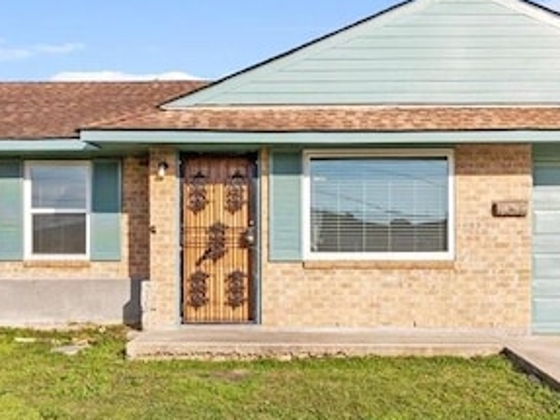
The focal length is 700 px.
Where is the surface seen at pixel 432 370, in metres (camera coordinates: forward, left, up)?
(7.44, -1.63, -1.73)

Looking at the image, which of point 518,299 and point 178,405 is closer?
point 178,405

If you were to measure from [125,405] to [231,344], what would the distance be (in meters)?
2.45

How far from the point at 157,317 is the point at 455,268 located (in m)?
4.15

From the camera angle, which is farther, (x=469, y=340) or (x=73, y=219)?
(x=73, y=219)

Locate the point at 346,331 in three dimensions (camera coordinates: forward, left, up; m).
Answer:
(9.41, -0.90, -1.65)

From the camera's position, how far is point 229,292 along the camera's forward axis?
32.1ft

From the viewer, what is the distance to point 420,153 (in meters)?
9.73

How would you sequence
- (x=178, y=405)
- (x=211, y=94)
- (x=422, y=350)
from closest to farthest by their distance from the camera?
(x=178, y=405), (x=422, y=350), (x=211, y=94)

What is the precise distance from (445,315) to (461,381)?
2743mm

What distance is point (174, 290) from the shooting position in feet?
31.5

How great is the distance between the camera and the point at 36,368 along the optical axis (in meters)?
7.40

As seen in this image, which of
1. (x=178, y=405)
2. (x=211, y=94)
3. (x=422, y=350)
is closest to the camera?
(x=178, y=405)

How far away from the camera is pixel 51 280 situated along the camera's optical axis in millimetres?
10632

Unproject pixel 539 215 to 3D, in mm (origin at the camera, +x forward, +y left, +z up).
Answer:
(9814, -3572, -104)

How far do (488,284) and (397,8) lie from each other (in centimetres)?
407

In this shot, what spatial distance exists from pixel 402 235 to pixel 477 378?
299cm

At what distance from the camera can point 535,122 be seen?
9.42m

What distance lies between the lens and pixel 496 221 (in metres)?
9.65

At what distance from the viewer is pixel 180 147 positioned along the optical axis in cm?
964

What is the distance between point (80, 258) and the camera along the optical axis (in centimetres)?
1075

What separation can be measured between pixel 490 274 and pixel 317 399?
4355 mm

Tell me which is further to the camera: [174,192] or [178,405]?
[174,192]
